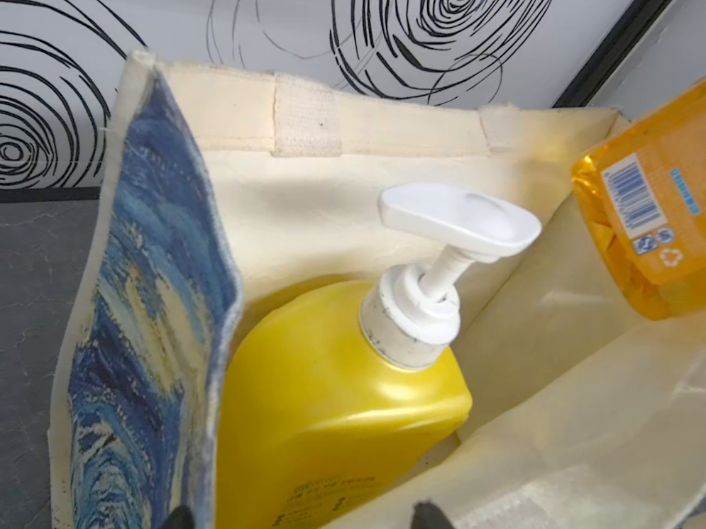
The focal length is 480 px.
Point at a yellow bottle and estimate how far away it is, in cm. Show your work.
Pixel: (347, 391)
Opposite edges: (277, 309), (425, 451)
Size in pixels = sqrt((425 - 277)^2 + (451 - 309)^2) = 205 px
Real size: about 8.4 cm
Distance = focal length * real size / size in pixels = 480 * 8.4 / 205 = 19.7 cm
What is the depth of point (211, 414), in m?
0.084
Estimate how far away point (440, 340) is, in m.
0.173
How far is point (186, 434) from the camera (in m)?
0.096
